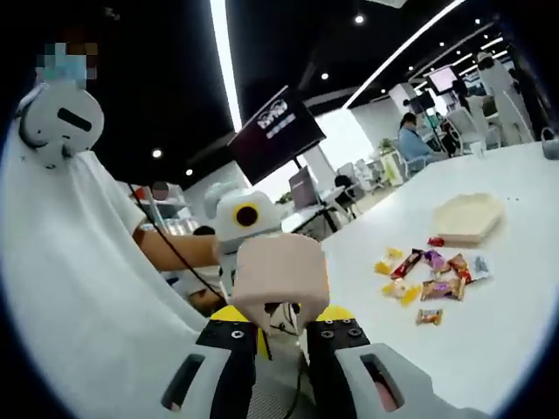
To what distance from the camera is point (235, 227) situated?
0.639 feet

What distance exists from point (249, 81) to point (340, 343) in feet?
11.245

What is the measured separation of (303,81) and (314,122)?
3.221 m

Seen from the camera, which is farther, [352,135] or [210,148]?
[352,135]

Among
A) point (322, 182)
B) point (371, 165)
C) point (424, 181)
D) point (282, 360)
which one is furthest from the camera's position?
point (322, 182)

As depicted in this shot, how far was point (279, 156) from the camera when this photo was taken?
1019 mm

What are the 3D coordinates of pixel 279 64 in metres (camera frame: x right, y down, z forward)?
(-0.065, -2.547, 2.325)

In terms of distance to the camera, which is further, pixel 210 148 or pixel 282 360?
pixel 210 148

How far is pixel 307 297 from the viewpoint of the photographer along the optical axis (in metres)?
0.068

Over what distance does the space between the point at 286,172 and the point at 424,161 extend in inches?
125.91

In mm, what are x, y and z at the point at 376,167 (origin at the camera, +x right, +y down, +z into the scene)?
(2313, -1213, 4073)

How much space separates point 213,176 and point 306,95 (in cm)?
314.2

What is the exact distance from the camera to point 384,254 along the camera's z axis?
17.02 inches

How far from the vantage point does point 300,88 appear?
328.3cm

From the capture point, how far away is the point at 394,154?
3140mm

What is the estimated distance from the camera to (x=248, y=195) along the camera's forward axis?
0.626 feet

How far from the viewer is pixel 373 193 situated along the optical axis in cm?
405.5
